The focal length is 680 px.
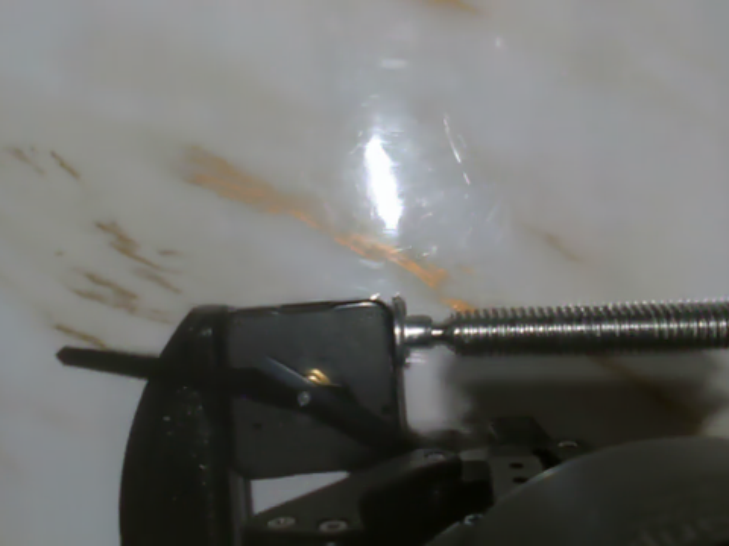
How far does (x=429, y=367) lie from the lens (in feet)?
0.793

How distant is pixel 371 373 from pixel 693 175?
131 millimetres

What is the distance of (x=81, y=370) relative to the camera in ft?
0.828

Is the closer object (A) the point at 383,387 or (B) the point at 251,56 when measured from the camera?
(A) the point at 383,387

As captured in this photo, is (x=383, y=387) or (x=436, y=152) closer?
(x=383, y=387)

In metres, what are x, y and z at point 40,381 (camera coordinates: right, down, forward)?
(-0.116, 0.039, 0.254)

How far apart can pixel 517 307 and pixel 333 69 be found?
107 millimetres

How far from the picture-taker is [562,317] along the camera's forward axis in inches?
8.81

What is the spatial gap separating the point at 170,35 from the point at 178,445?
14.4 centimetres

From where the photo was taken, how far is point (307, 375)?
0.718ft

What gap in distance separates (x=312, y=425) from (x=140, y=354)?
0.241ft

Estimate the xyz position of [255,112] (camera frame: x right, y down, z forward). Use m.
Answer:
(-0.039, -0.057, 0.248)

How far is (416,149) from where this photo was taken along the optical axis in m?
0.243

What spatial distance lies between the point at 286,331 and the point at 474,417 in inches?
2.93

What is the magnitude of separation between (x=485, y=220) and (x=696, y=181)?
74mm

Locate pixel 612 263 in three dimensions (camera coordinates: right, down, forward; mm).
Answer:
(87, -3, 237)

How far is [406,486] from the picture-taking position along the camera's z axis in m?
0.125

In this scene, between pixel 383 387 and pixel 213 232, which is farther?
pixel 213 232

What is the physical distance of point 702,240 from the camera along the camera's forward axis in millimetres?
235

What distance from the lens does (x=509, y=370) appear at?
0.240 meters

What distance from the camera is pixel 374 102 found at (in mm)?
244
